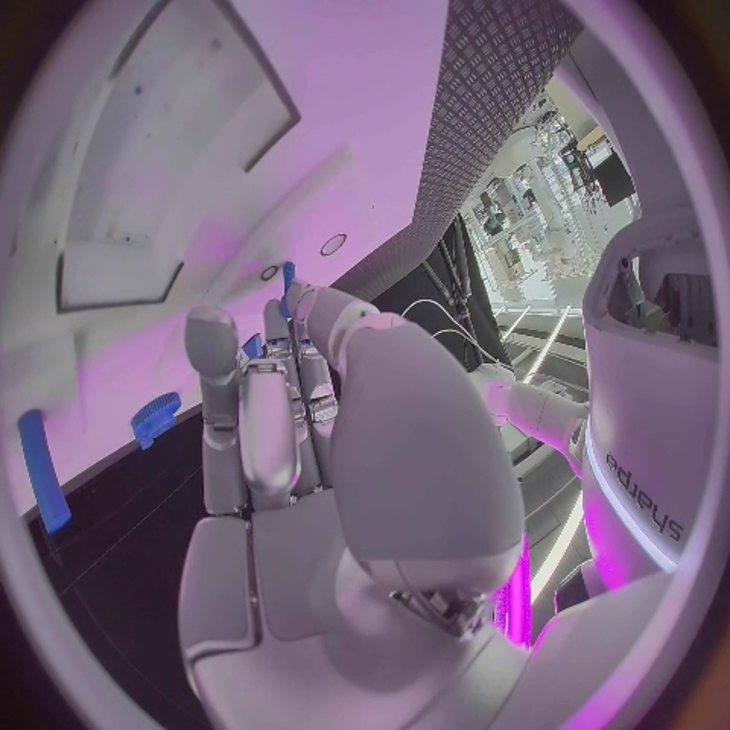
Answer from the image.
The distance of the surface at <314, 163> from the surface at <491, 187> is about 374.0 cm.
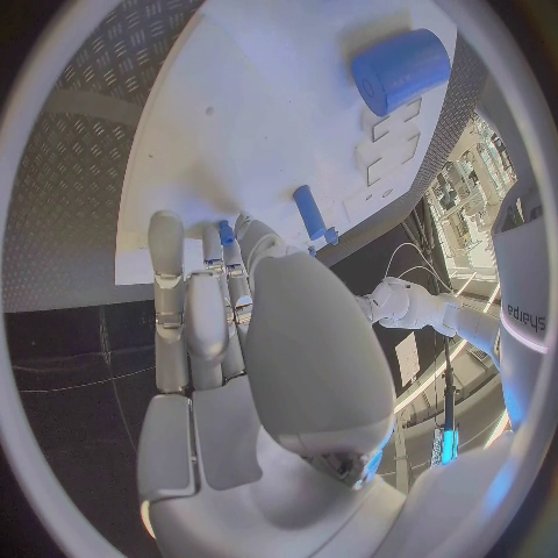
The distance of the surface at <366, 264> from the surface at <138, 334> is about 112.0 cm.
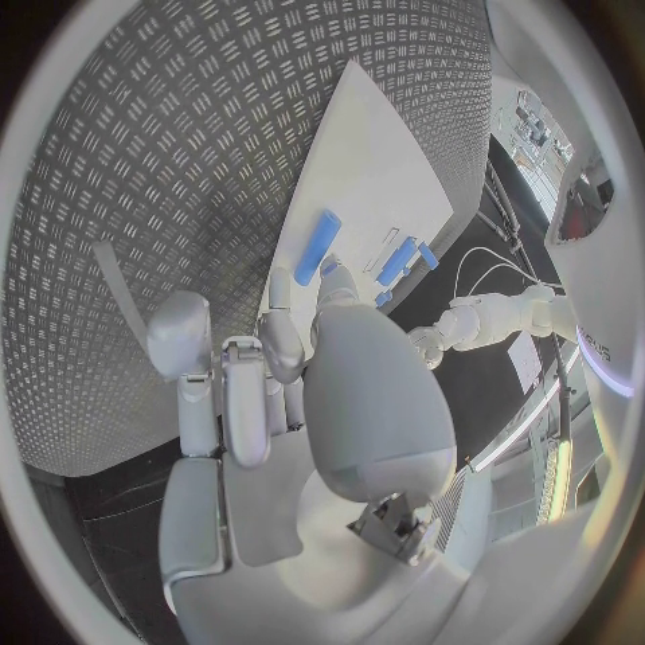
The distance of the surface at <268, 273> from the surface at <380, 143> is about 11.1 cm.
